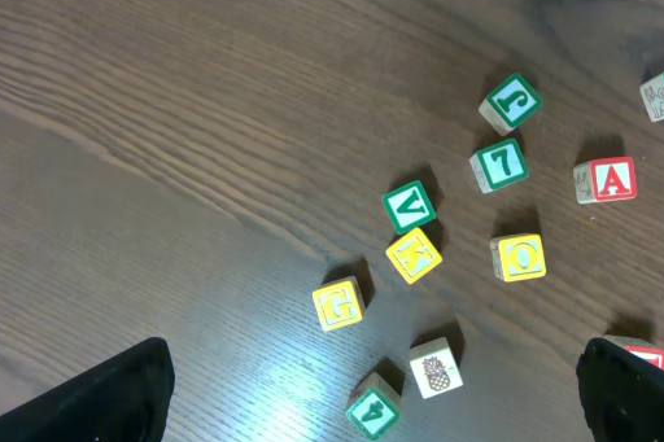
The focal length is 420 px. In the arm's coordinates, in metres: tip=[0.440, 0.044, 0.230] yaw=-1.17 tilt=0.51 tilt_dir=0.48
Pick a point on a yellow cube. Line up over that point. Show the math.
Yellow cube: at (415, 258)
Going straight down, the gripper lands at: (381, 272)
Error right in the picture ≈ 0.024 m
Error up in the picture ≈ 0.013 m
Picture right, in the arm's axes = (cos(yaw), sin(yaw)) = (cos(-1.17), sin(-1.17)) = (0.390, -0.921)
Picture up, in the arm's axes = (-sin(yaw), cos(yaw)) = (0.921, 0.390)
Move = error right * picture right + error up * picture up = 0.024 * (0.390, -0.921) + 0.013 * (0.921, 0.390) = (0.021, -0.017) m
New position = tip + move = (0.440, 0.044) + (0.021, -0.017) = (0.461, 0.027) m
Distance to move = sqrt(0.021^2 + (-0.017)^2) = 0.027 m
Lined up before the move (within 0.02 m)? 0.027 >= 0.02, so no
